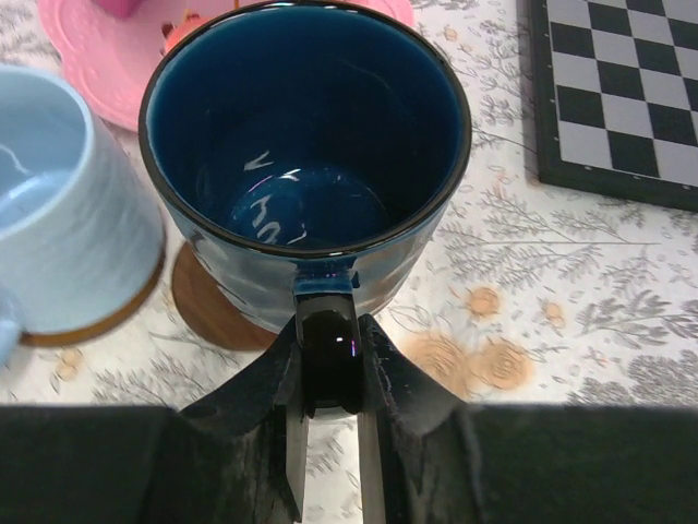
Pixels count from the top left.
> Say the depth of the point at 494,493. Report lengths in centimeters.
roughly 3.2 centimeters
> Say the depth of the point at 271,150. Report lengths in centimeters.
roughly 18.4 centimeters
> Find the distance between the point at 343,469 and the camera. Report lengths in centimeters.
roughly 23.9 centimeters
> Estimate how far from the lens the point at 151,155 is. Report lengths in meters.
roughly 0.119 meters
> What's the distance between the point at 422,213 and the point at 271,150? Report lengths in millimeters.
roughly 88 millimeters
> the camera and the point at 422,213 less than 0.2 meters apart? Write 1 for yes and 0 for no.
1
